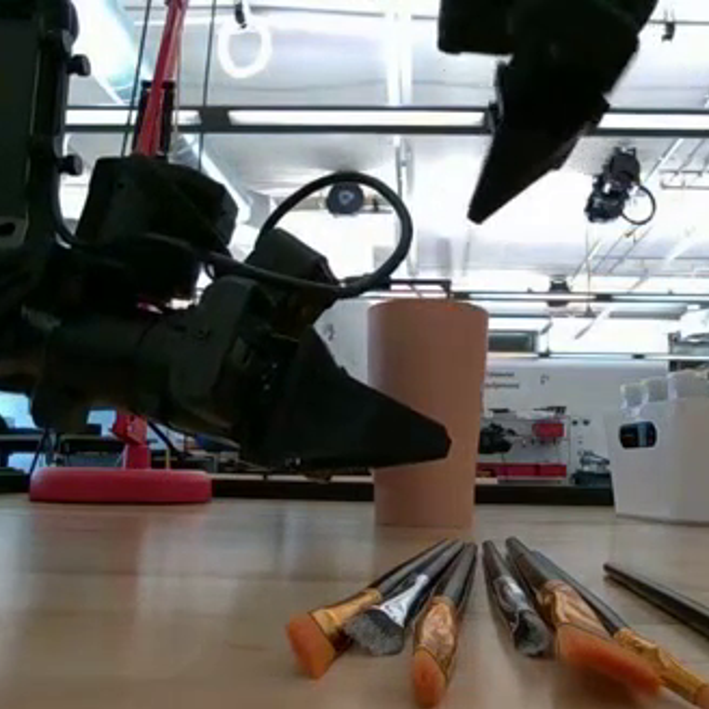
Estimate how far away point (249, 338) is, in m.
0.338
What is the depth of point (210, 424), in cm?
26.6
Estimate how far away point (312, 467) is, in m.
0.364
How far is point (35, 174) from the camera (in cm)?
38.3
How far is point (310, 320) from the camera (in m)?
0.391
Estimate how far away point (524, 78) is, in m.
0.371
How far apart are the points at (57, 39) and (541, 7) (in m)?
0.273
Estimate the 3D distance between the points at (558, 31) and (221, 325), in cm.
20.6
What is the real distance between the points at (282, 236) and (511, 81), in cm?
15.0
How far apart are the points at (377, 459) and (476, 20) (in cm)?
25.7
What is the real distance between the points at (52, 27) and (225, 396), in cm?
24.4
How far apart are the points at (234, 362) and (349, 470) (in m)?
0.113
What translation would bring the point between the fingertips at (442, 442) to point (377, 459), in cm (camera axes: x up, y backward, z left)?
-1.0, -1.7, 3.2
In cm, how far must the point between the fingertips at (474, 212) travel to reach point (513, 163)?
3.9
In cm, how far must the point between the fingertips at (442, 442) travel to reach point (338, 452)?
5.1
